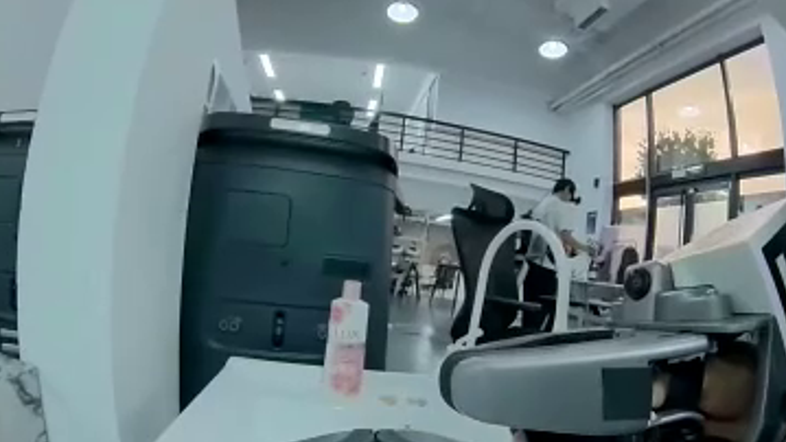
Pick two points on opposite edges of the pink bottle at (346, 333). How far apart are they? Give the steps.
Real size ~ 20.7 cm
Edge pixels: (341, 395), (351, 281)
Size in pixels = sqrt((351 - 341)**2 + (395 - 281)**2) = 114 px
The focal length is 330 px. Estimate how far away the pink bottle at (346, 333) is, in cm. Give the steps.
Distance from the camera = focal length * real size / size in pixels = 330 * 20.7 / 114 = 59.9 cm
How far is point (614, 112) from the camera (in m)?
5.361
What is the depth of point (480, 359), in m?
0.121
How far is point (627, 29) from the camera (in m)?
3.887
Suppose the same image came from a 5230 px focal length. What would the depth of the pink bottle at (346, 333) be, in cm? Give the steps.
Distance from the camera = focal length * real size / size in pixels = 5230 * 20.7 / 114 = 949.7 cm
